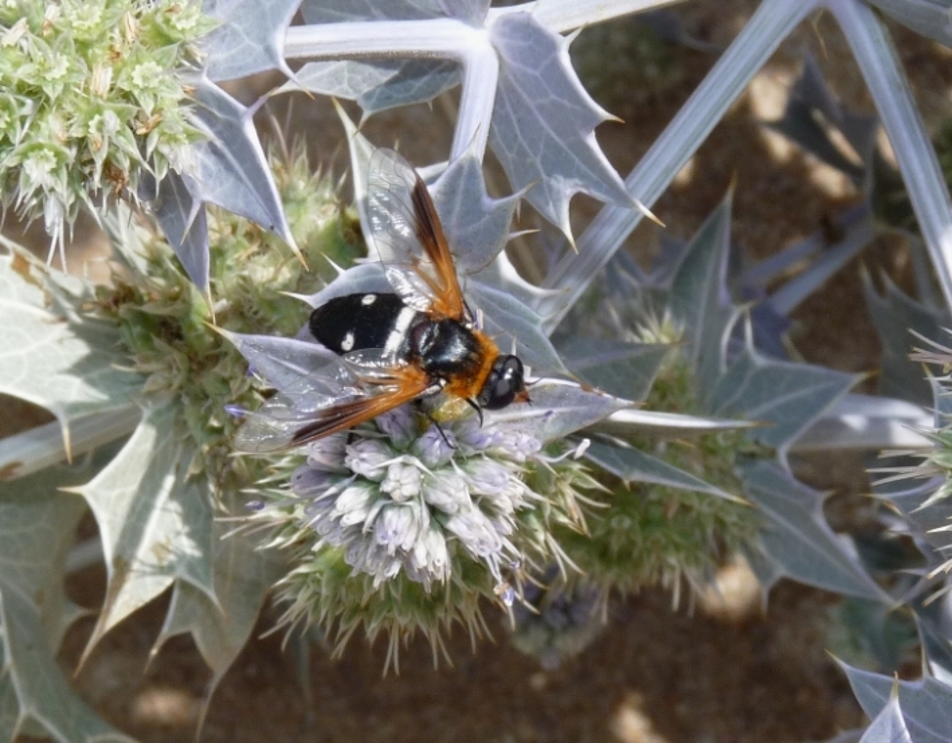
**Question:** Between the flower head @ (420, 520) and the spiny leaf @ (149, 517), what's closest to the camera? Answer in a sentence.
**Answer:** It's the flower head.

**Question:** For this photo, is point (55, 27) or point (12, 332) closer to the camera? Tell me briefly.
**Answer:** Going with point (55, 27).

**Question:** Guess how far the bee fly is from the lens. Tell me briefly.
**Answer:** 115 millimeters, roughly.

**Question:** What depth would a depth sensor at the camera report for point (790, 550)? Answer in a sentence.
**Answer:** Point (790, 550) sits about 149 millimeters away.

